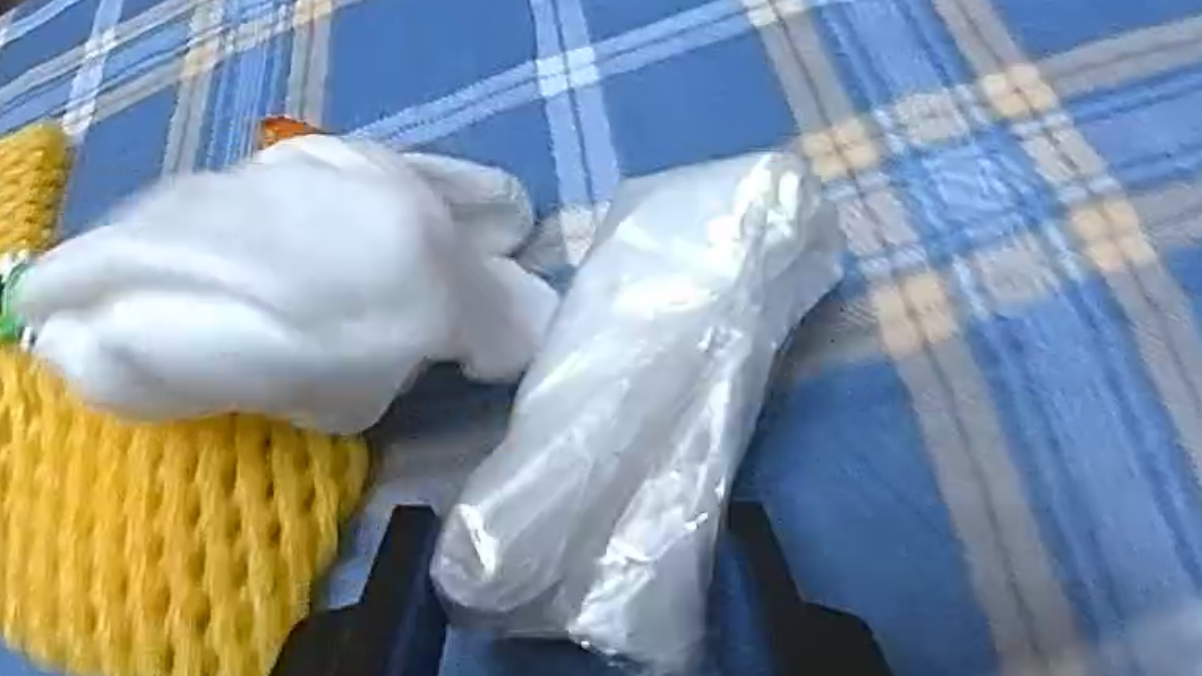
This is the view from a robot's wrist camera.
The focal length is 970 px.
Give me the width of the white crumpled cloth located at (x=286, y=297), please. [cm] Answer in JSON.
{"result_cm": 4.1}
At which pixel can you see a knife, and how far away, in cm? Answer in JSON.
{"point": null, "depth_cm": null}
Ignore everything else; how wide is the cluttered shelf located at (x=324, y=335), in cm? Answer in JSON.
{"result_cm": null}
